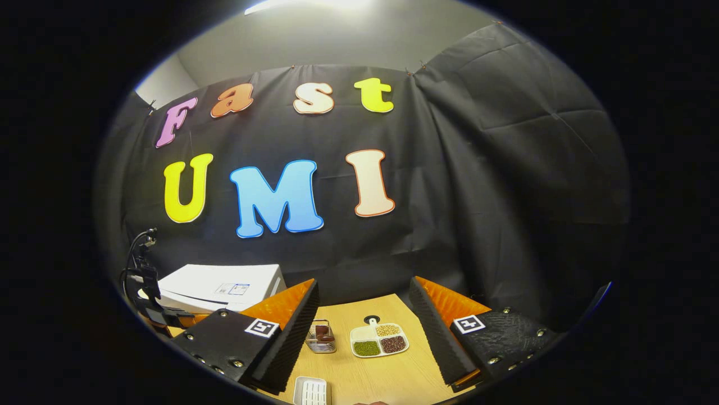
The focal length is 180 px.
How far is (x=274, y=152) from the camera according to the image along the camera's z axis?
2.051 feet

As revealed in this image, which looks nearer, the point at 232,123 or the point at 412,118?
the point at 232,123

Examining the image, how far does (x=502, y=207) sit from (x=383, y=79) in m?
0.953

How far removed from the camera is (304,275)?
2.048 feet

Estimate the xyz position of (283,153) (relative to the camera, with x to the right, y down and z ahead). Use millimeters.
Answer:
(-305, -236, 638)

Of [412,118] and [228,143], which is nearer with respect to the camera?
[228,143]

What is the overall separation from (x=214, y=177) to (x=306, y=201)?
412 mm

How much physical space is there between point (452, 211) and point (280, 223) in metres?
0.711

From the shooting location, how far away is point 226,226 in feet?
1.792

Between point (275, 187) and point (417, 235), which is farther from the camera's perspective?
point (417, 235)

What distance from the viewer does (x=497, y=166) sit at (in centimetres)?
52.0

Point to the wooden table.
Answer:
[393,377]

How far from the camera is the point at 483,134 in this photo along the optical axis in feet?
1.773

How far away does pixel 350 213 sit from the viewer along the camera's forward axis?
27.65 inches

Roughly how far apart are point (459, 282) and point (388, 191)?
1.850ft

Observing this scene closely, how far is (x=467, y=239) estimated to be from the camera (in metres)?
0.644

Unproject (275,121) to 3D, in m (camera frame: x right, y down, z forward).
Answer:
(-0.363, -0.410, 0.622)

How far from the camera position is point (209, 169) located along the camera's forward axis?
510 mm
